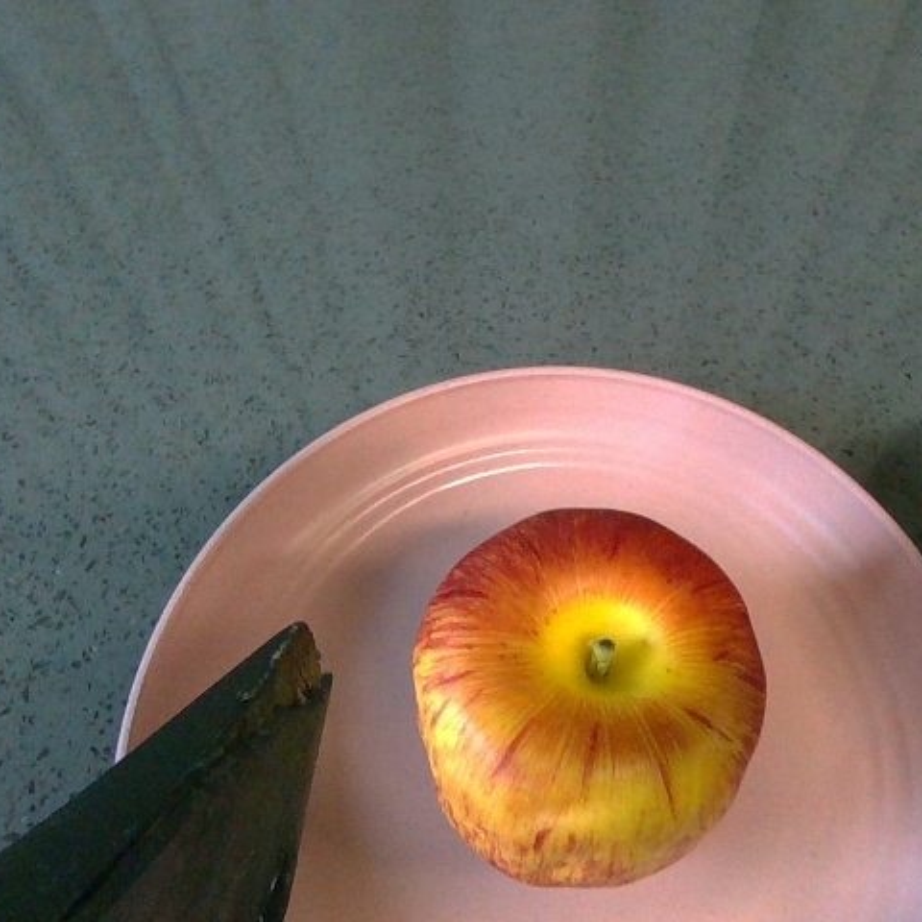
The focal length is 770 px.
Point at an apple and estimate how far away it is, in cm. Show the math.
Location: (590, 667)
Endpoints: (541, 514), (640, 876)
Span in pixels = √((640 - 541)² + (876 - 514)²) = 375 px
Real span ≈ 6.7 cm
Distance = focal length · real span / span in pixels = 770 · 6.7 / 375 = 13.8 cm
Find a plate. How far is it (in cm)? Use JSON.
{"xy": [855, 821], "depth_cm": 17.8}
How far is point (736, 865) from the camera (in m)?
0.175
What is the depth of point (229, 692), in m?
0.083
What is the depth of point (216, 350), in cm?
26.4
